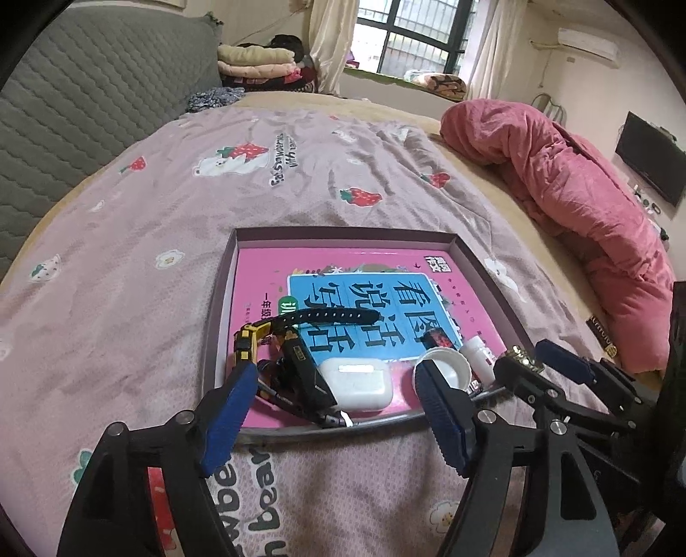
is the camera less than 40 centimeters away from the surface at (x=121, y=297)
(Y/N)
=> Y
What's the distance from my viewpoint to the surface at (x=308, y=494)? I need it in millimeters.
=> around 148 millimeters
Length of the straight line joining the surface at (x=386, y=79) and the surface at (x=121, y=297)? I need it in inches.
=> around 116.5 inches
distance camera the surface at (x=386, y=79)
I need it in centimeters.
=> around 203.3 centimeters
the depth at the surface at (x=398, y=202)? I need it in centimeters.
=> around 43.2 centimeters
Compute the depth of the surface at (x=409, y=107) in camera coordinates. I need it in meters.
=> around 2.263 meters
